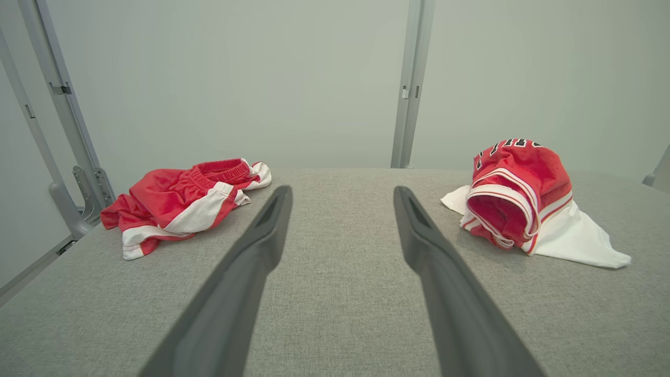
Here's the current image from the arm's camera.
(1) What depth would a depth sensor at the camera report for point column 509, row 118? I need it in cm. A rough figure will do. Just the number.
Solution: 82
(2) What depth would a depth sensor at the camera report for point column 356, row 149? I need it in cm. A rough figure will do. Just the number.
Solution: 85
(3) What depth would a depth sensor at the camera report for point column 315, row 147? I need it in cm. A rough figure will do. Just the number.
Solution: 84
